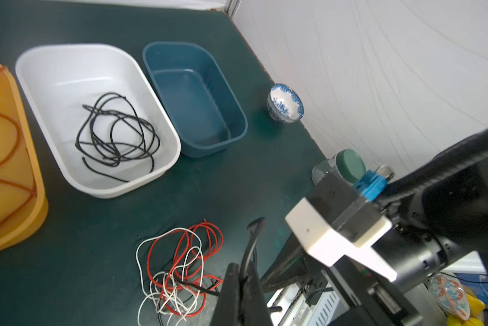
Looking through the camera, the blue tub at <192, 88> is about 47.7 centimeters away.
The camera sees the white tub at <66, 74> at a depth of 33.5 centimeters.
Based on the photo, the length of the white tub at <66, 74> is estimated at 25.0 centimeters.
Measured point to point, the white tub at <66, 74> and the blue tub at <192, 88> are 23.7 centimeters apart.
